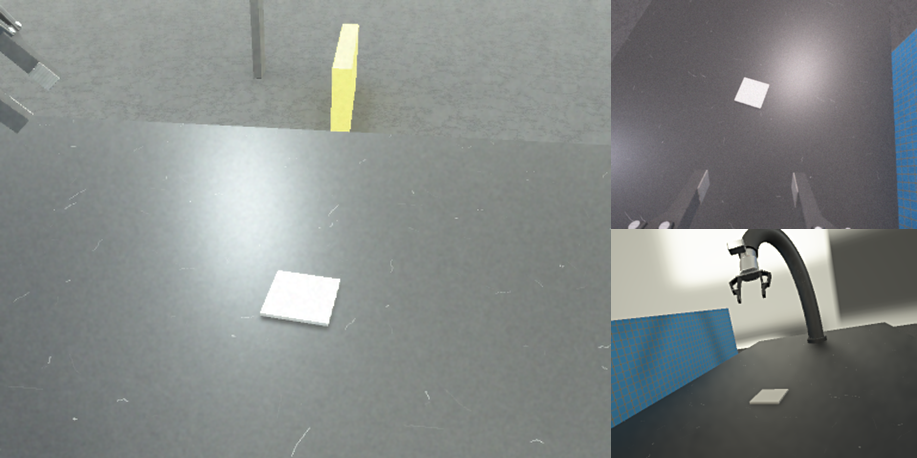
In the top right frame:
- how far from the tile are the gripper tips right now
- The Euclidean distance from the gripper fingertips to the tile is 29.2 cm.
